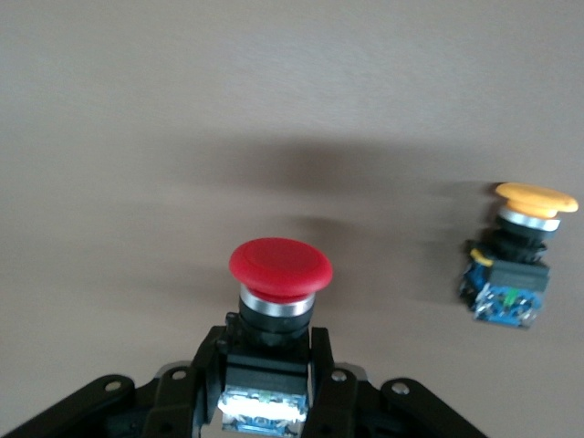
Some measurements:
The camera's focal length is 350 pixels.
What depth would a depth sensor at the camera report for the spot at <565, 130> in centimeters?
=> The spot at <565, 130> sits about 19.8 centimeters away.
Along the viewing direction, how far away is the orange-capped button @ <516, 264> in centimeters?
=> 19.6 centimeters from the camera.
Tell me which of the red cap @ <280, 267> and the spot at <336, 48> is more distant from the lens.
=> The spot at <336, 48> is the farther one.
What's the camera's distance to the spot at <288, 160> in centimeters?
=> Estimated at 21.8 centimeters.
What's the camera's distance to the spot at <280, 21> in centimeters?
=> Its depth is about 19.8 centimeters.
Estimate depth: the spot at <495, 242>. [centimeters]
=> Somewhere near 20.3 centimeters.
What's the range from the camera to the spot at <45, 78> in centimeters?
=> I'd estimate 21.9 centimeters.
